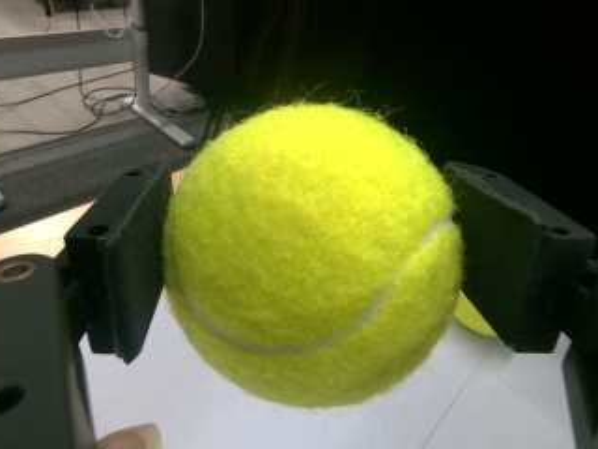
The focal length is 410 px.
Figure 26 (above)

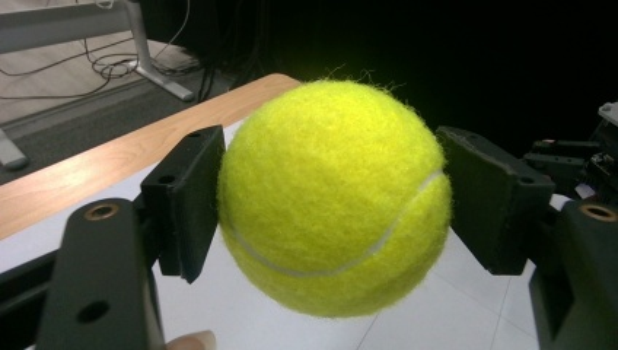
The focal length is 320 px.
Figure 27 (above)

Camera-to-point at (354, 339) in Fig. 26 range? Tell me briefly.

The depth is 8.0 cm.

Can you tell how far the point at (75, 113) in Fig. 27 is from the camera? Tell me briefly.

150.1 cm, roughly.

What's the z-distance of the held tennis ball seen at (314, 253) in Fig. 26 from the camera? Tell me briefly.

It's 7.7 cm away.

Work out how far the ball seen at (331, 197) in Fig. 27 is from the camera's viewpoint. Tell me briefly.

It's roughly 7.7 cm from the lens.

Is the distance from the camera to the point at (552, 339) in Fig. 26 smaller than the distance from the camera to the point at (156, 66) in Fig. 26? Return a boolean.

True

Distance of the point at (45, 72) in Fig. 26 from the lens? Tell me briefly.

Close to 146.8 cm.

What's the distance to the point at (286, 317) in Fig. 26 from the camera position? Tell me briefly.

7.8 cm.

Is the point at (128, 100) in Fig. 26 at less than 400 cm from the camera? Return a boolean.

True

